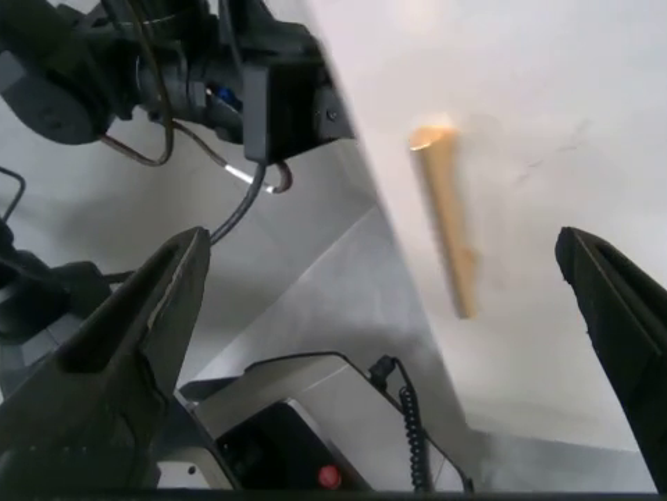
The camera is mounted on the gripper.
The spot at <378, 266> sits 39.0 in from the camera.
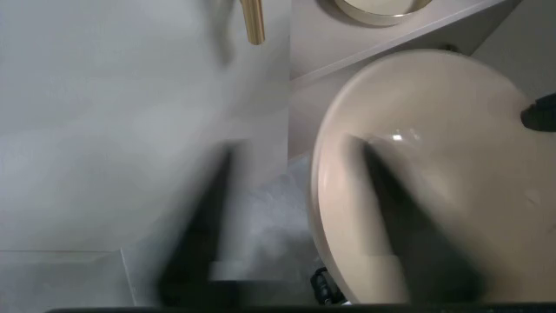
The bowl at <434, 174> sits 7.6 in from the camera.
